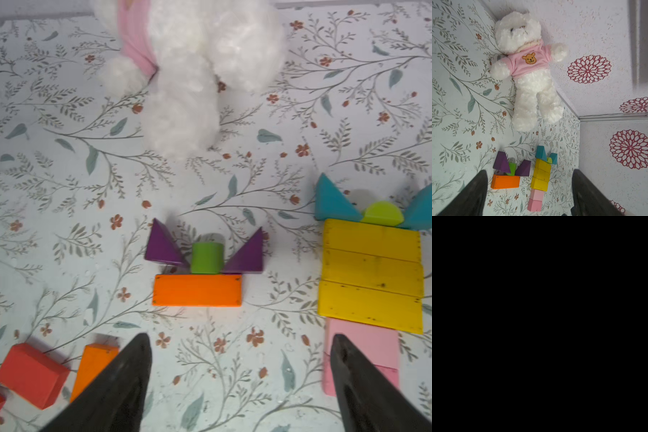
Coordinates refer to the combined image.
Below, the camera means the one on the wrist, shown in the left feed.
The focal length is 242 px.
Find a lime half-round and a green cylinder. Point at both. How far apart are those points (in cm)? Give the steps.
Lime half-round: pixel (383, 213), depth ≈ 23.4 cm
Green cylinder: pixel (206, 257), depth ≈ 24.9 cm
Gap in the image plane ≈ 17.9 cm
Depth gap = 24.9 - 23.4 = 1.5 cm
Total distance = √(gap in the image plane² + depth gap²) = √(17.9² + 1.5²) = 18.0 cm
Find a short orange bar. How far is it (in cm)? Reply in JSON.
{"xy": [197, 290], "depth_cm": 24.2}
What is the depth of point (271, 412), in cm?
21.9
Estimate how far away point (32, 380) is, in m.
0.229
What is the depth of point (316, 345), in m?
0.232
